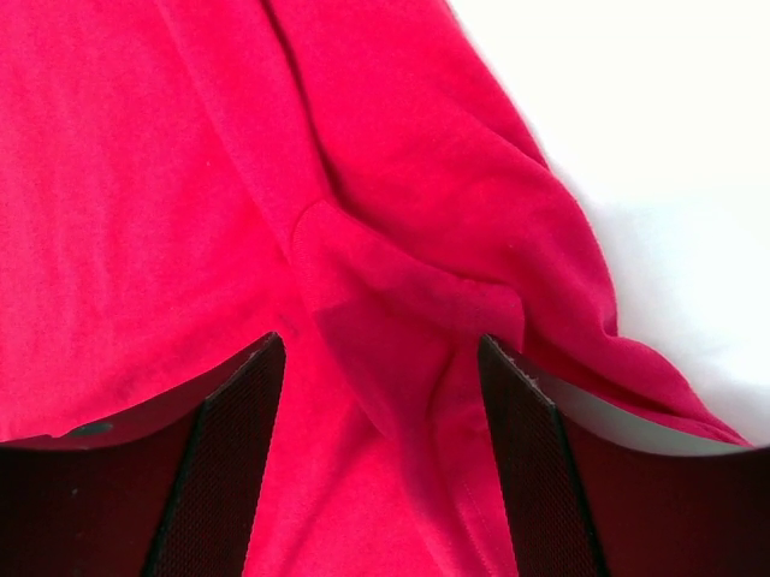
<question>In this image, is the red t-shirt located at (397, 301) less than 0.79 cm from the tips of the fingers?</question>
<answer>No.</answer>
